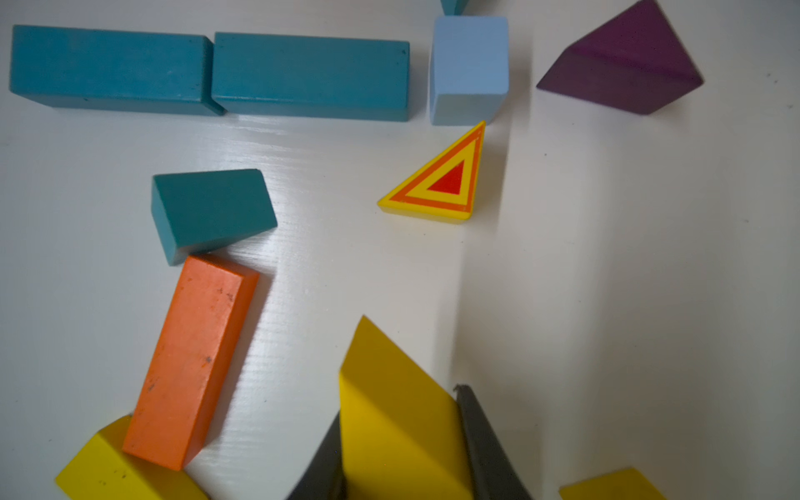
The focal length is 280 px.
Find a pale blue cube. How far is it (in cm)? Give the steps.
Position in the image: (471, 38)
Endpoints: (430, 70), (509, 71)
Size in the image = √((509 − 430)² + (71 − 70)²) = 79 px
True size ≈ 3.3 cm
Distance = focal length × true size ÷ size in the image = 280 × 3.3 ÷ 79 = 11.7 cm
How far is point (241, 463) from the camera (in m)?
0.143
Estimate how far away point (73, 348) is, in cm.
14.0
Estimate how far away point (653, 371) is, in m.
0.144
